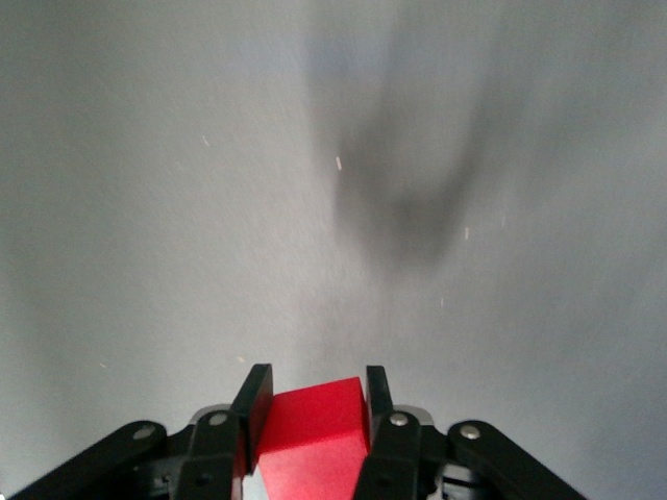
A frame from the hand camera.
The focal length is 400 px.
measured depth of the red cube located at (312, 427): 5.2 in
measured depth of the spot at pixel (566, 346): 8.5 in
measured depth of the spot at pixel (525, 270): 7.8 in
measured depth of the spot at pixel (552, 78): 6.2 in
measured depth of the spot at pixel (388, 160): 7.1 in
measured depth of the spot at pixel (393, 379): 9.8 in
